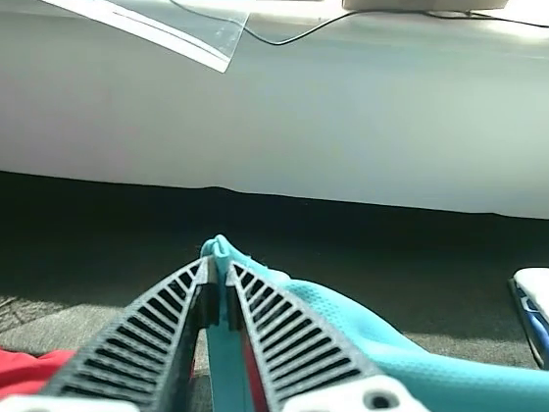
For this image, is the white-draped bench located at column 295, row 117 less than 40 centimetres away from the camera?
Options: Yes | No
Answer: No
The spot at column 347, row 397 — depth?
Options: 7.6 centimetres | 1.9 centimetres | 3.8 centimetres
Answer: 7.6 centimetres
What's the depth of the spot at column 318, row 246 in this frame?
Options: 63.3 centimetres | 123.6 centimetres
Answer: 63.3 centimetres
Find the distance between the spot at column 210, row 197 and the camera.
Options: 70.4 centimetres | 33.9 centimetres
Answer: 70.4 centimetres
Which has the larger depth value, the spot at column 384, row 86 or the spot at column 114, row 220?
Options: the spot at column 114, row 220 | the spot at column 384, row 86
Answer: the spot at column 114, row 220
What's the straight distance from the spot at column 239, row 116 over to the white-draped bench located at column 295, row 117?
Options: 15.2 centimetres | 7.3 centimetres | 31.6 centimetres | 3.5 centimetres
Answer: 7.3 centimetres
